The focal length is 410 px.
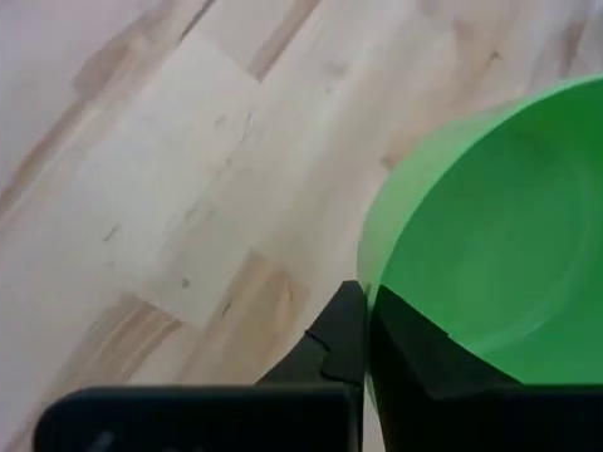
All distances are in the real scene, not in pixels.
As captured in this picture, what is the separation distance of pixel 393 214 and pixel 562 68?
376 millimetres

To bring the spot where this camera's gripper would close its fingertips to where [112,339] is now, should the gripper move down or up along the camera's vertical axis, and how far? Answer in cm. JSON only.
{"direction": "down", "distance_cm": 3.0}

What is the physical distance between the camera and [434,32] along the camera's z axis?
0.295m

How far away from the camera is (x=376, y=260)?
0.102 metres

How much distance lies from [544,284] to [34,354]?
0.679 feet

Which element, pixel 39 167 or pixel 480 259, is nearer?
pixel 480 259

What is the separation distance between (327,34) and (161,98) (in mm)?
112

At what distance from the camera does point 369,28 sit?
0.268m

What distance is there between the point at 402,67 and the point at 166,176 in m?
0.177

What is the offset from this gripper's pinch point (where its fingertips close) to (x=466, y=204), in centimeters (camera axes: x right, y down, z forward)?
(4.0, -2.8, 2.9)

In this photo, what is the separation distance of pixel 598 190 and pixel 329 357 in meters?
0.132

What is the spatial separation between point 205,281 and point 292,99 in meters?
0.114

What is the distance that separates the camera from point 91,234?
0.185 metres

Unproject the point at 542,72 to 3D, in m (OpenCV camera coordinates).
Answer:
(0.218, -0.139, 0.354)

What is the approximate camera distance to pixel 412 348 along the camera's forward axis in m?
0.069

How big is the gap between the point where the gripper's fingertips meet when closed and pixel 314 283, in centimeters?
12.5

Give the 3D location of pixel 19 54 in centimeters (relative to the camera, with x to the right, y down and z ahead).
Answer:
(-12.0, -7.3, 18.0)

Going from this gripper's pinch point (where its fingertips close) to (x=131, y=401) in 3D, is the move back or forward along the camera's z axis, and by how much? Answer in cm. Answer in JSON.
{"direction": "back", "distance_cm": 7.3}

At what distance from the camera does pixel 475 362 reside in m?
0.063

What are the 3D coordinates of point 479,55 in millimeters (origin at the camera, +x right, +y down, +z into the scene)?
(142, -136, 316)

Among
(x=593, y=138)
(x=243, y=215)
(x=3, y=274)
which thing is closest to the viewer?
(x=593, y=138)

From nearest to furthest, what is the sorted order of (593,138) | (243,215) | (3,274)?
1. (593,138)
2. (3,274)
3. (243,215)

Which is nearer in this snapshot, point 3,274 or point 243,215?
point 3,274

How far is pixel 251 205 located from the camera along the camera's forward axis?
22.1cm

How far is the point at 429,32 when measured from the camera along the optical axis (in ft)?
0.960

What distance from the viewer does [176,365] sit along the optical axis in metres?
0.195

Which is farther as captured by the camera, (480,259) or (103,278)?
(103,278)
